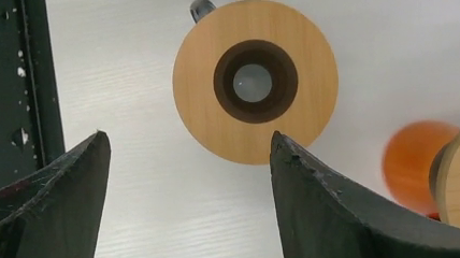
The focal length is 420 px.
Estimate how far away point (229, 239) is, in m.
0.405
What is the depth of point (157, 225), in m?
0.407
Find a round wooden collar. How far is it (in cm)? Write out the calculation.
Location: (261, 32)
Opposite edges: (179, 112), (330, 47)
Apparent size = sqrt((330 - 179)**2 + (112 - 47)**2) = 164 px
Actual size ~ 12.0 cm
Distance from the camera = focal length * actual size / apparent size = 420 * 12.0 / 164 = 30.7 cm
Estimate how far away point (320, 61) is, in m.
0.306
